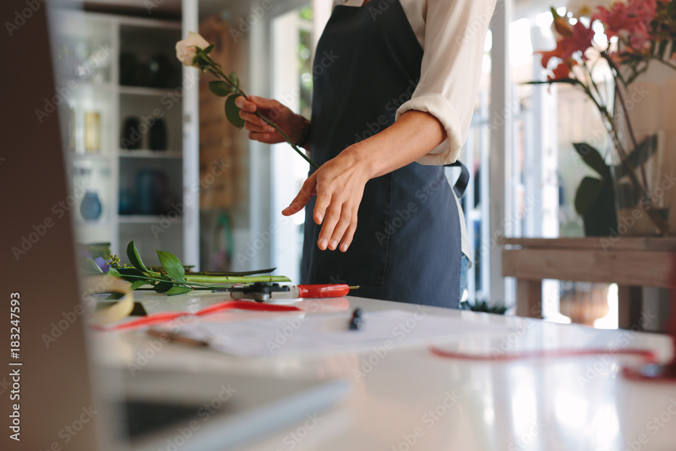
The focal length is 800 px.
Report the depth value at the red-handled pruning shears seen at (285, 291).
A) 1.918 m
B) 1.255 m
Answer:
B
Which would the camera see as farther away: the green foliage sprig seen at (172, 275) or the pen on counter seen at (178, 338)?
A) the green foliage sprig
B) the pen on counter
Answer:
A
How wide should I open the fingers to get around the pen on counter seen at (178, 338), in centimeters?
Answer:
1.0 cm
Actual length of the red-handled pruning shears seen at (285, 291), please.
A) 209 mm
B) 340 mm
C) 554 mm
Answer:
A
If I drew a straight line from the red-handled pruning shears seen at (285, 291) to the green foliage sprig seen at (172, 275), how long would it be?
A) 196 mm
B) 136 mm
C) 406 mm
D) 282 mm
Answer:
A
